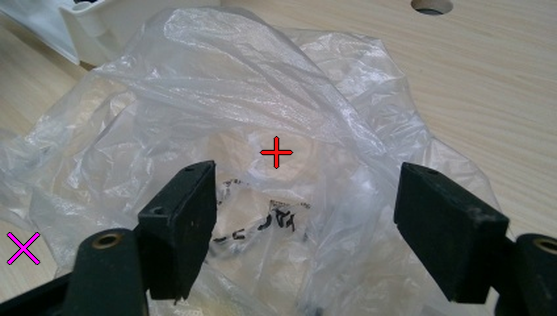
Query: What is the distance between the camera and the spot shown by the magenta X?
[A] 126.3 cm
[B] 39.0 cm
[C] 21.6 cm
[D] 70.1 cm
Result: C
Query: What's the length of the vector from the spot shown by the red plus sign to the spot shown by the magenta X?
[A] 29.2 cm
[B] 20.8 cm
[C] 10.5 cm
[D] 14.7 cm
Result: B
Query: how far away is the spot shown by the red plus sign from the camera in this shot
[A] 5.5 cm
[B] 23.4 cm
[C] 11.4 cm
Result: B
